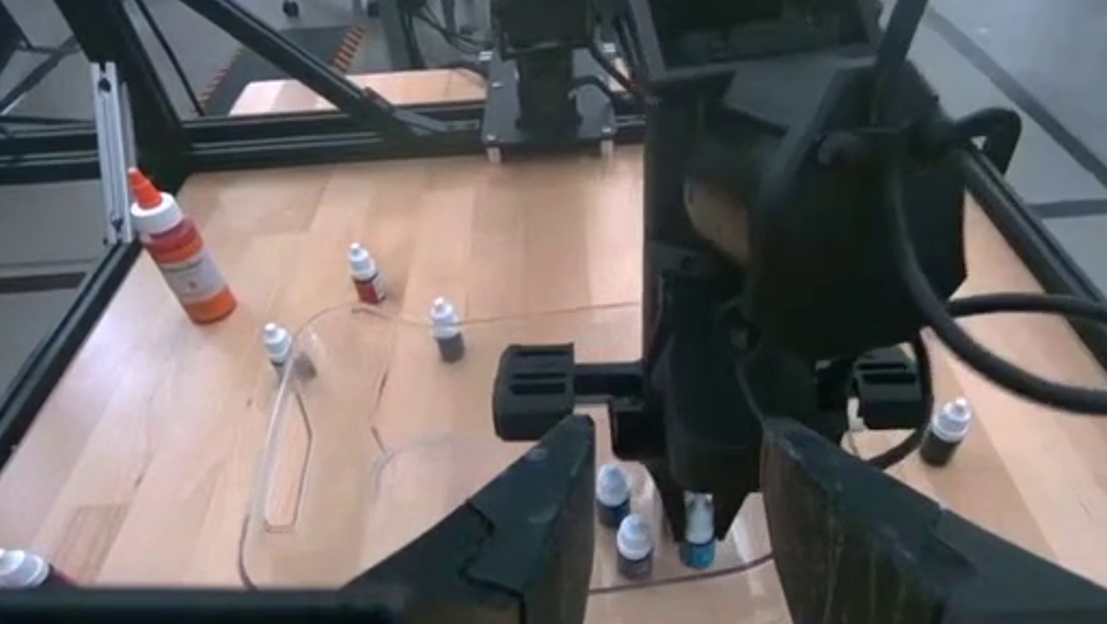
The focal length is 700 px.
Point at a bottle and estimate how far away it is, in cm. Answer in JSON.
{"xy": [171, 240], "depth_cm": 46.8}
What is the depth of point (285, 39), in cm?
59.0
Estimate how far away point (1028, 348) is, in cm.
48.1
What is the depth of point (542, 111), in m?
0.659
